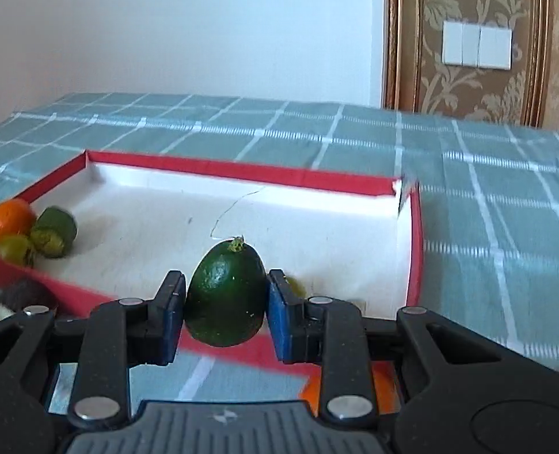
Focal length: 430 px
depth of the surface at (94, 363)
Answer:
6.7 centimetres
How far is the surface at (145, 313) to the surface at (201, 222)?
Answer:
25.9 centimetres
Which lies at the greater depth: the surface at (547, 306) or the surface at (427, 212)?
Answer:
The surface at (427, 212)
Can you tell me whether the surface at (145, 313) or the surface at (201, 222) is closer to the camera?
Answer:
The surface at (145, 313)
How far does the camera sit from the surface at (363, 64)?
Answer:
90.6 centimetres
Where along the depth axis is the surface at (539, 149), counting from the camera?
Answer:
52.4 centimetres
